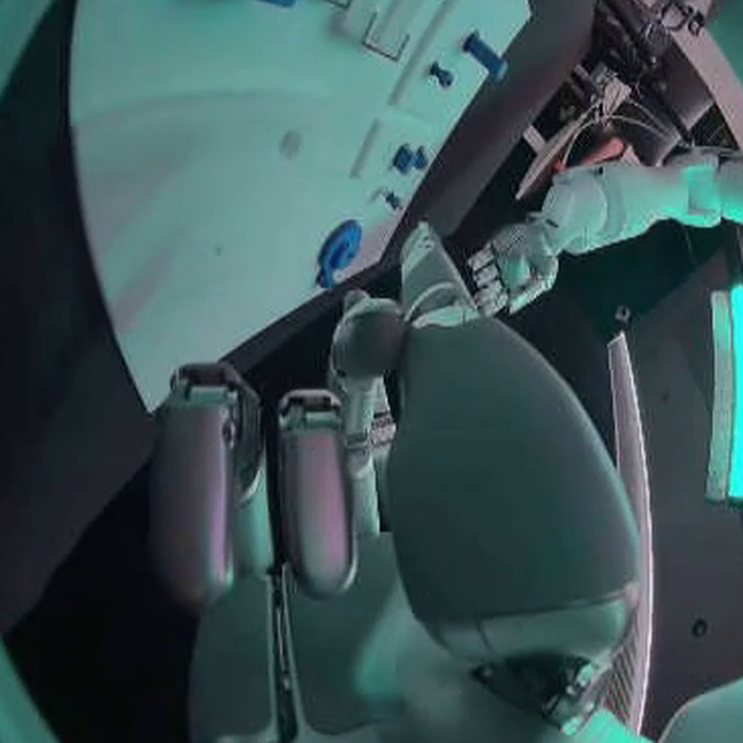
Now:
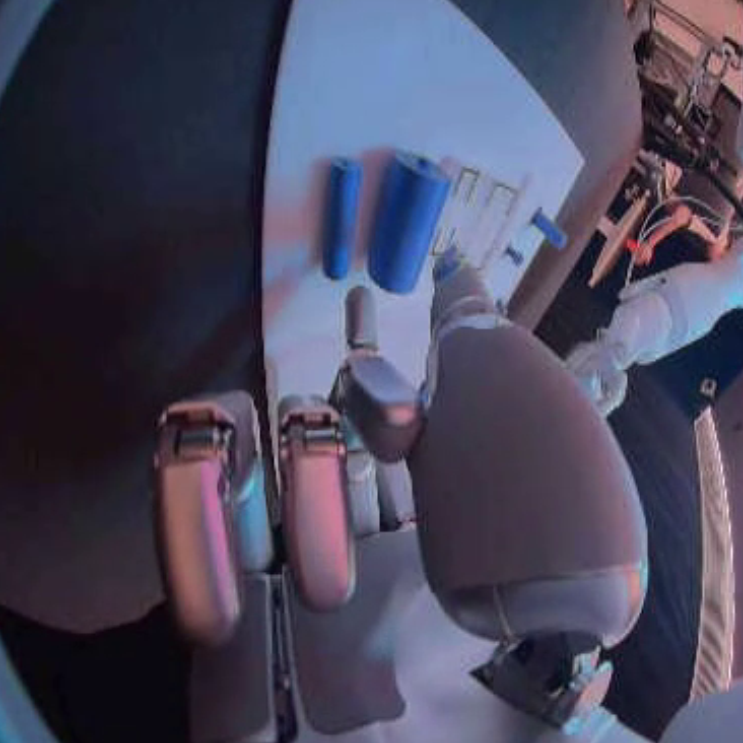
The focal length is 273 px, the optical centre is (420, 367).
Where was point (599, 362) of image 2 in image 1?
[529, 245]
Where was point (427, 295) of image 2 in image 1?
[322, 85]
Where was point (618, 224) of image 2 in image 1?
[548, 141]
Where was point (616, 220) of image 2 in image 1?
[546, 136]
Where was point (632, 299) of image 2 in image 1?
[567, 182]
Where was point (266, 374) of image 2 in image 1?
[77, 159]
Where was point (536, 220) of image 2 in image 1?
[472, 45]
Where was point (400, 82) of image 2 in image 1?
out of view
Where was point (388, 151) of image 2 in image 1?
out of view
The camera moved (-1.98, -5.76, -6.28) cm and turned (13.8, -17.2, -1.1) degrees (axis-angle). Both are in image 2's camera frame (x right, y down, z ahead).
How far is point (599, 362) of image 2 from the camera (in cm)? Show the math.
In image 1: (529, 245)
Lens distortion: too large to triangulate
Estimated depth ≈ 39.2 cm
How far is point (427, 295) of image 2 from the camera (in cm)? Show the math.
In image 1: (322, 85)
Lens distortion: too large to triangulate
Estimated depth ≈ 24.0 cm
